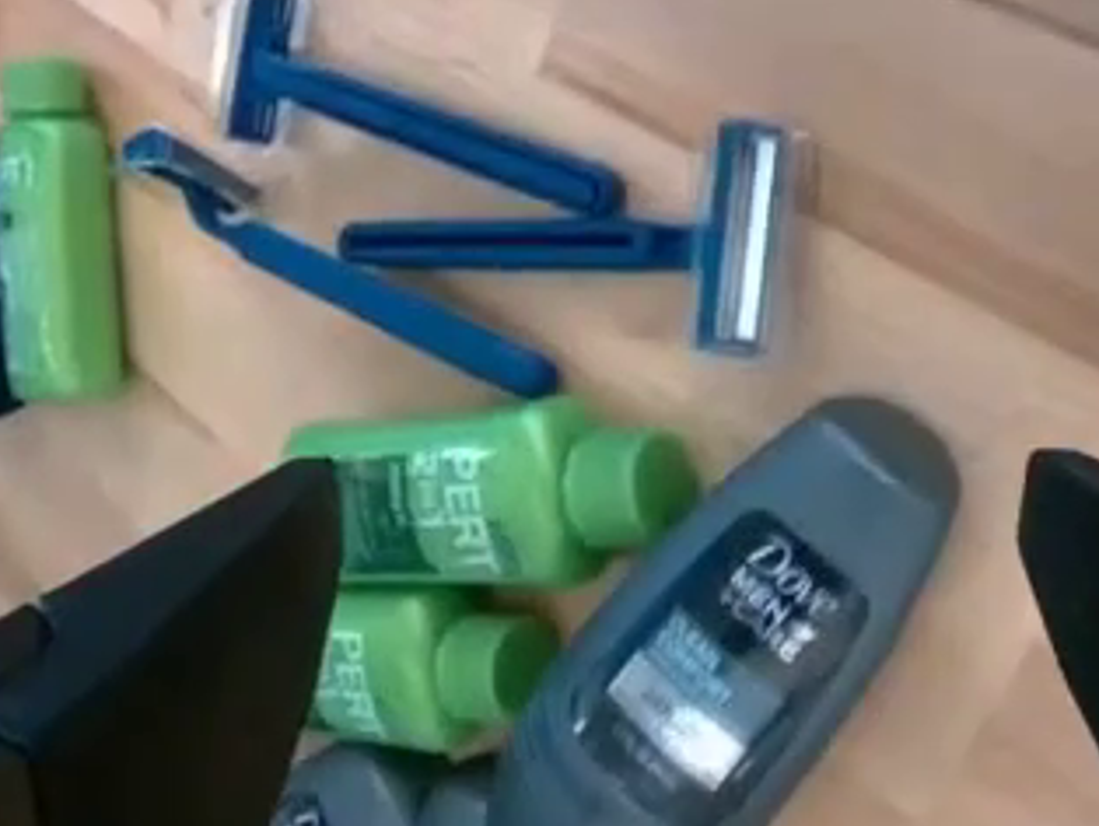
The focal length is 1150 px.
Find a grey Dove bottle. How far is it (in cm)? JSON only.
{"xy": [733, 628], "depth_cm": 18.5}
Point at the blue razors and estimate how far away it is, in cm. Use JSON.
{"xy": [512, 166], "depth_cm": 23.1}
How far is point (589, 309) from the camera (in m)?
0.233
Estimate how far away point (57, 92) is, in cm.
32.2
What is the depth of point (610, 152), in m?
0.226
